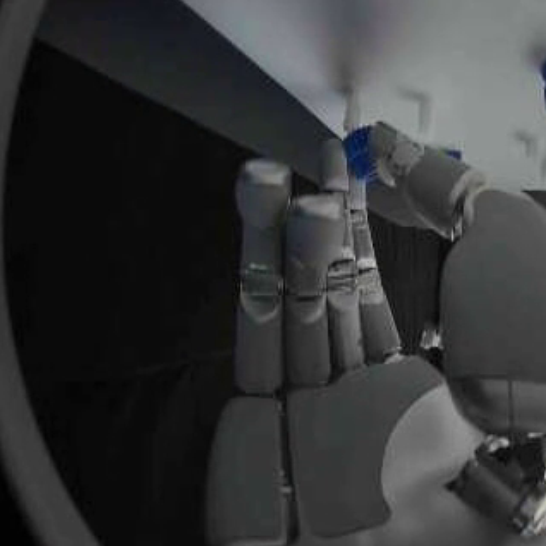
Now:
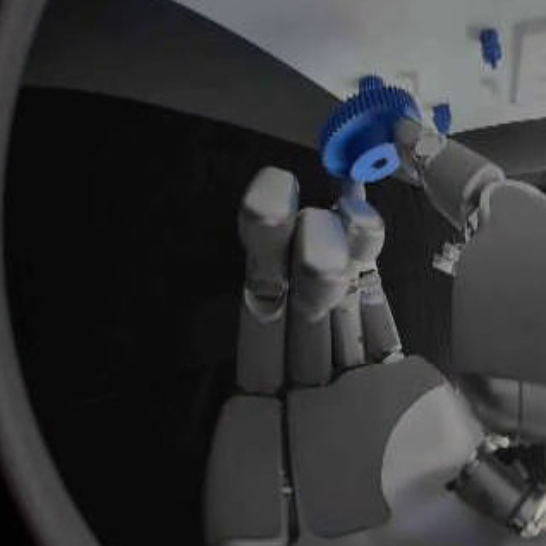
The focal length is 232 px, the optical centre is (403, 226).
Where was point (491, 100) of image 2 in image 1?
[520, 162]
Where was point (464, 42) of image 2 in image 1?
[517, 67]
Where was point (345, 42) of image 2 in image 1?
[324, 14]
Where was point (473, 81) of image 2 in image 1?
[505, 132]
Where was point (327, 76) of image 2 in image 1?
[294, 71]
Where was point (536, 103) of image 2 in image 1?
out of view
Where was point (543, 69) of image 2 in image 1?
out of view
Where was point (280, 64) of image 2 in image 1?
[228, 38]
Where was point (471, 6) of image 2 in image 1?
out of view
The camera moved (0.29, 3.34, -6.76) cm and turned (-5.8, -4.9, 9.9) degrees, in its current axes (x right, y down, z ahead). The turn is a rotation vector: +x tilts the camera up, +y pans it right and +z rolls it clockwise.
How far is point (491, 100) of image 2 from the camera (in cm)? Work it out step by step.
In image 1: (520, 162)
Lens distortion: too large to triangulate
Depth by eye ≈ 22.6 cm
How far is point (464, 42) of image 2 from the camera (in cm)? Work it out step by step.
In image 1: (517, 67)
Lens distortion: too large to triangulate
Depth by eye ≈ 14.4 cm
